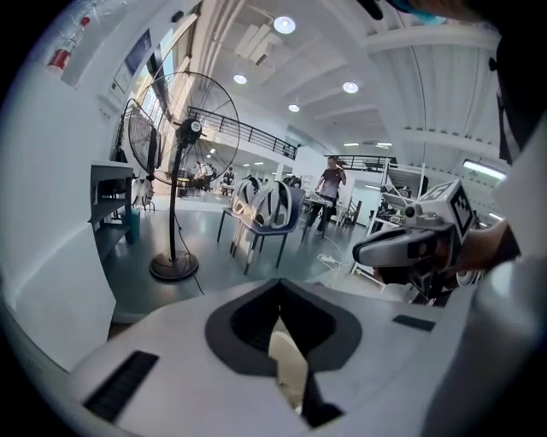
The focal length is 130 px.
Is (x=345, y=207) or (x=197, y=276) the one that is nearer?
(x=197, y=276)

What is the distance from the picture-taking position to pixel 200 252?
118.2cm

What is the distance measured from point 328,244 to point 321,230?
0.464m

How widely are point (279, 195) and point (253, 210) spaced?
0.287 meters

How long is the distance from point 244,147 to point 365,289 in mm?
6114

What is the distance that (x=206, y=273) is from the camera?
92.6 cm

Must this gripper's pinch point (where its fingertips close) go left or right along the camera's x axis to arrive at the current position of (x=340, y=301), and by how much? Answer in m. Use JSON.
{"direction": "right", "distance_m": 0.031}

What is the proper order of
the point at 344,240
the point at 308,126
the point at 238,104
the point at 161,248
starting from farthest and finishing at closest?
1. the point at 308,126
2. the point at 238,104
3. the point at 344,240
4. the point at 161,248

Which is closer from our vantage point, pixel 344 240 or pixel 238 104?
pixel 344 240

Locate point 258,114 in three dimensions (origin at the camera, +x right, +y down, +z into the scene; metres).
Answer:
(-0.805, -4.584, 4.818)

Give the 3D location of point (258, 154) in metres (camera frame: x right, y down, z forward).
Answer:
(-0.830, -2.921, 5.538)

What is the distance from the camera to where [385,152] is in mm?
4441

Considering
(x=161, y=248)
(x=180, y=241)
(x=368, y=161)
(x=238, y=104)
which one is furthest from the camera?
(x=368, y=161)

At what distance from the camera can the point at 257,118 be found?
4878 mm

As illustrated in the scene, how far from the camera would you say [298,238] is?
2241mm

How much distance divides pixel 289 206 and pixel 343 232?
10.373 feet

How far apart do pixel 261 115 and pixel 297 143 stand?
2.336 meters

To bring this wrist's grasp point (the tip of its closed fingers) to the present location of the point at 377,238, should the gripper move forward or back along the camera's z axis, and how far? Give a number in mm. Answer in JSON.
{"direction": "forward", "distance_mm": 41}

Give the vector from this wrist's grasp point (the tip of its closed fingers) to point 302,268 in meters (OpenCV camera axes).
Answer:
(0.271, 0.506, 1.230)

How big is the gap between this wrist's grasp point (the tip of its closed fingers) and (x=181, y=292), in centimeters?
96.4

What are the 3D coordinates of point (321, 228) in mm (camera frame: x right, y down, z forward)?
(992, 241, 2739)

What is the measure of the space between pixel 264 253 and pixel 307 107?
21.369ft

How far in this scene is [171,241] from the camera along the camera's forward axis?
0.829m

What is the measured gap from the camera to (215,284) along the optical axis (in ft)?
2.788

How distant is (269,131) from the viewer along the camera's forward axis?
213.85 inches

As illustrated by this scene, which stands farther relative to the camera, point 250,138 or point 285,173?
point 285,173

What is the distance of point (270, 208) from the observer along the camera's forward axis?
1.052 m
